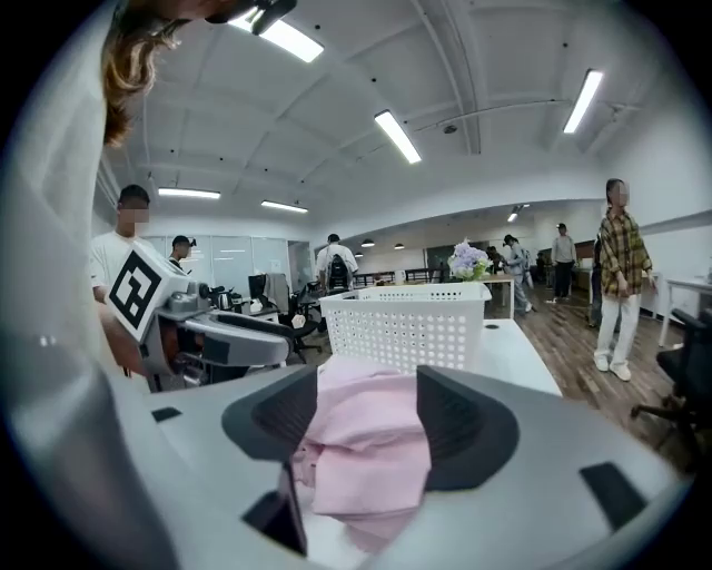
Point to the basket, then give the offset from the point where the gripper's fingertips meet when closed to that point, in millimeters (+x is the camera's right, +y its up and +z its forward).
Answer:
(412, 324), offset (91, -15, 163)

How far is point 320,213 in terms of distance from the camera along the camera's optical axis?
5.299 meters

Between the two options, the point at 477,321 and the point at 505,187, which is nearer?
the point at 477,321

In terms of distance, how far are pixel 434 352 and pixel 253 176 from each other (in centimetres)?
477.3

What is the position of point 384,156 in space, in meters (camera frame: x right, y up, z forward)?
(0.512, 2.906, 3.265)

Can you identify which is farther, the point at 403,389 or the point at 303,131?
the point at 303,131

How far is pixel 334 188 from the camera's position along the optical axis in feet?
15.232

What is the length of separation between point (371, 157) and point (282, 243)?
3477 millimetres

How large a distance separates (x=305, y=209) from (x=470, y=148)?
407.1cm

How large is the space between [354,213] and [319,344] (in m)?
3.669

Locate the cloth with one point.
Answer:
(366, 445)

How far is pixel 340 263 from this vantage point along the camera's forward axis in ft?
7.033

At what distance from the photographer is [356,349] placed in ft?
1.145

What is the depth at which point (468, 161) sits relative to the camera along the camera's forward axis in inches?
109.05

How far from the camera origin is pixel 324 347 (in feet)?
7.717

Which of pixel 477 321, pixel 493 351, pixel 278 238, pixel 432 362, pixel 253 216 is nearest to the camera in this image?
pixel 477 321

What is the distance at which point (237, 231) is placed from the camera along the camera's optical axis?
149.60 inches

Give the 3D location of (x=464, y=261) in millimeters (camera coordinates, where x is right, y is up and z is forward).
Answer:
(297, 66, 439)

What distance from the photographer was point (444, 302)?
233 mm
